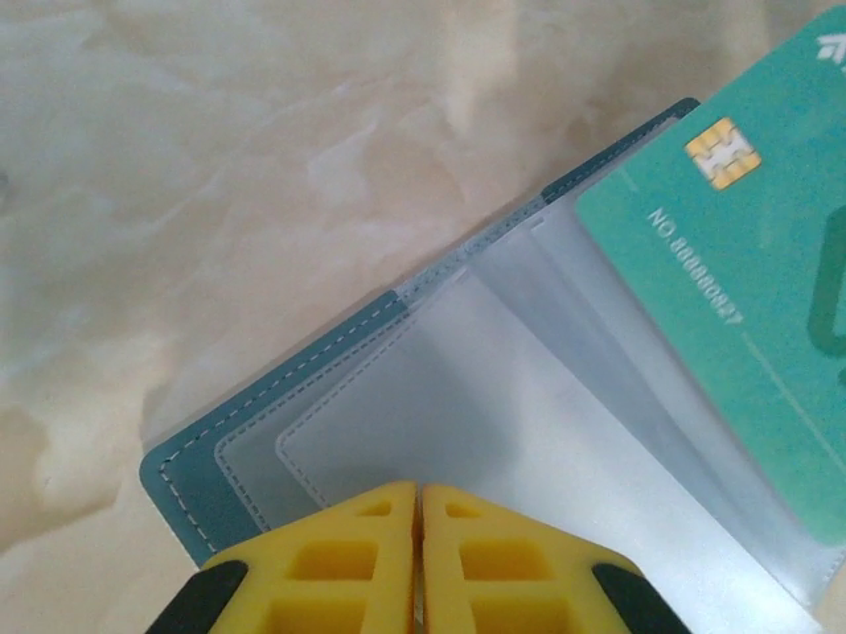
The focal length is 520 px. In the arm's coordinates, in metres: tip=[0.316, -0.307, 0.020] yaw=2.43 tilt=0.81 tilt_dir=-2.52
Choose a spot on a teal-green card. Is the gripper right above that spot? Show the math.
Teal-green card: at (721, 223)
Spot straight below the gripper: (411, 510)
Gap right in the image ≈ 0.054 m
Gap up in the image ≈ 0.053 m
Image right, in the arm's axes = (cos(yaw), sin(yaw)) = (cos(2.43), sin(2.43)) = (-0.757, 0.653)
Image up, in the arm's axes = (-sin(yaw), cos(yaw)) = (-0.653, -0.757)
Move = gap right * image right + gap up * image up = 0.054 * (-0.757, 0.653) + 0.053 * (-0.653, -0.757) = (-0.075, -0.005) m
New position = tip + move = (0.316, -0.307) + (-0.075, -0.005) = (0.241, -0.312) m
Length of the move = sqrt((-0.075)^2 + (-0.005)^2) = 0.075 m
Lined up (within 0.02 m)? 0.075 >= 0.02, so no
